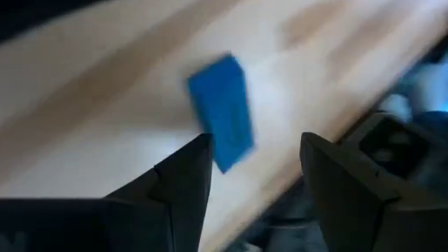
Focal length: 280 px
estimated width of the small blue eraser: 0.021 m.
